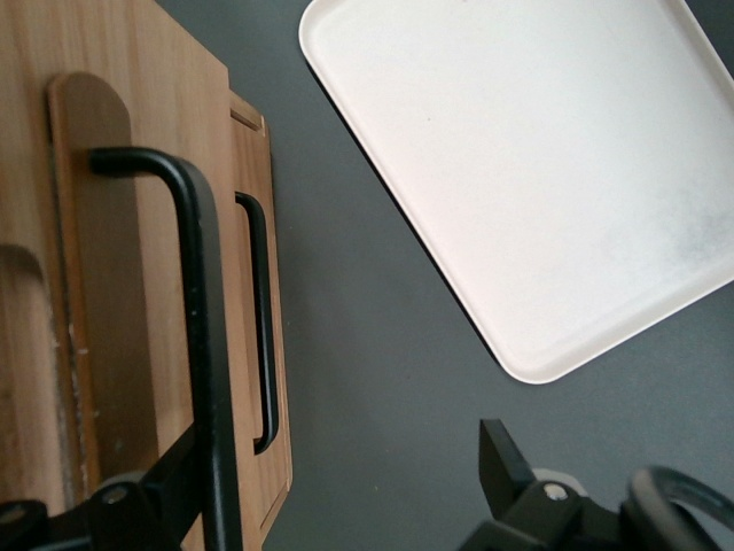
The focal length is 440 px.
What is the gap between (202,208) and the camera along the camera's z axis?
12.8 centimetres

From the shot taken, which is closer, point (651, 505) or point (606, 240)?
point (651, 505)

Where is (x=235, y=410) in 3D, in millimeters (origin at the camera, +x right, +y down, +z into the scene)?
(-71, 69, 227)

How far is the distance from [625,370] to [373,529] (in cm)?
27.3

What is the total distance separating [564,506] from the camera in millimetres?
90

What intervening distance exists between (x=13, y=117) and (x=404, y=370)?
1.093 feet

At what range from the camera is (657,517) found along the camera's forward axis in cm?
8.6

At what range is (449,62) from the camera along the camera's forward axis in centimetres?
36.8

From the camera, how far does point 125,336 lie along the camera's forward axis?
0.476ft

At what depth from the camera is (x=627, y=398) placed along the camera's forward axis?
1.245ft

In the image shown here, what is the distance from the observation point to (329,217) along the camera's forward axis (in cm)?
39.2

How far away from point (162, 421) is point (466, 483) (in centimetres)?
32.4

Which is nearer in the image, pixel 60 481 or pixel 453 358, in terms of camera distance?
pixel 60 481

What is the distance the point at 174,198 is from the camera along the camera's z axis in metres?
0.128

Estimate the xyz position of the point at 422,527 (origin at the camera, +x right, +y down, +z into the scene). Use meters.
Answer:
(0.047, 0.237, 0.412)

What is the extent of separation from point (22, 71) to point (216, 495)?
12.9 centimetres

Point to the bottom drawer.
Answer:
(279, 346)

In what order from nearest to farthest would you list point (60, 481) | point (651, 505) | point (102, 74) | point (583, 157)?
1. point (651, 505)
2. point (60, 481)
3. point (102, 74)
4. point (583, 157)
